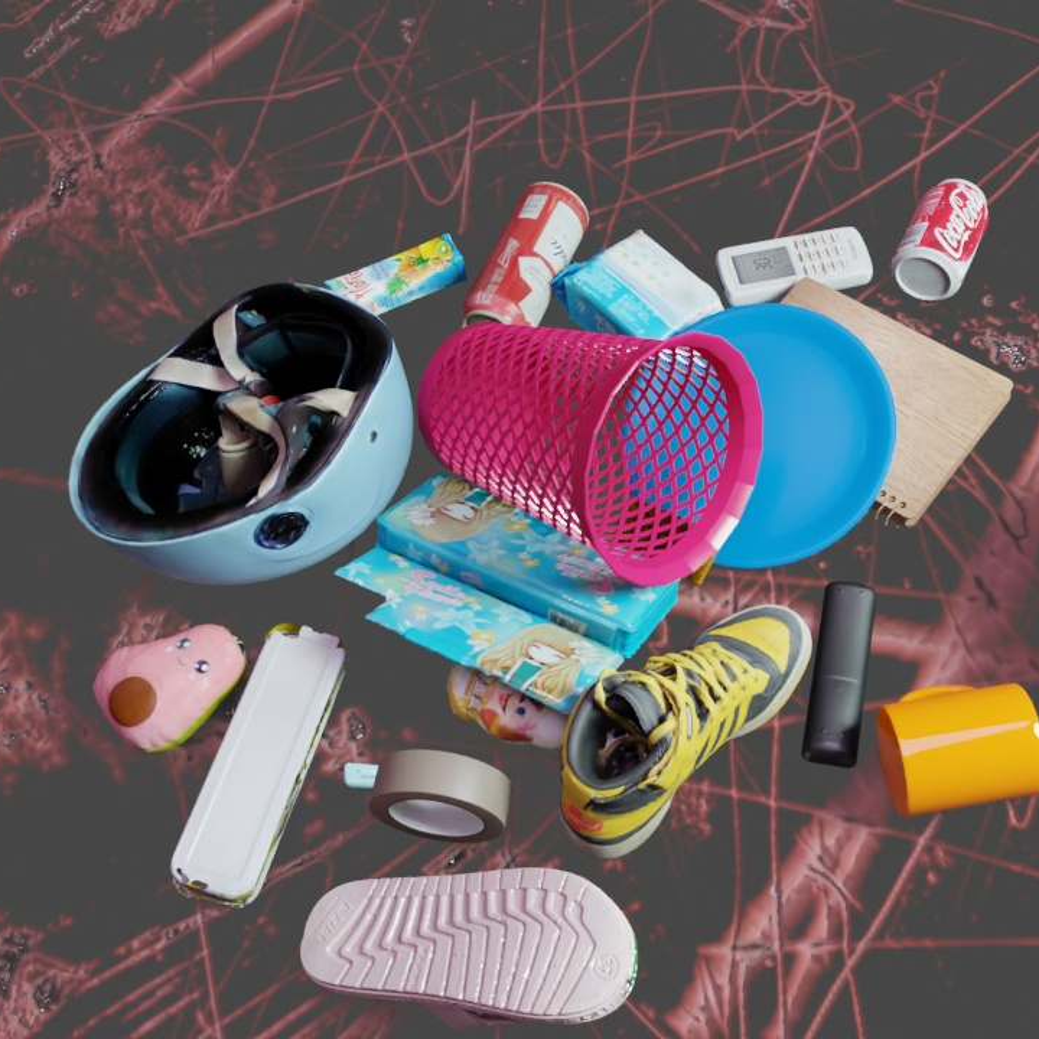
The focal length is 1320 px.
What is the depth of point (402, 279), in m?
1.192
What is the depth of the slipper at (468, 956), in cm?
86.6
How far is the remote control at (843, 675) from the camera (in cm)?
98.5
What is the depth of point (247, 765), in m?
0.944
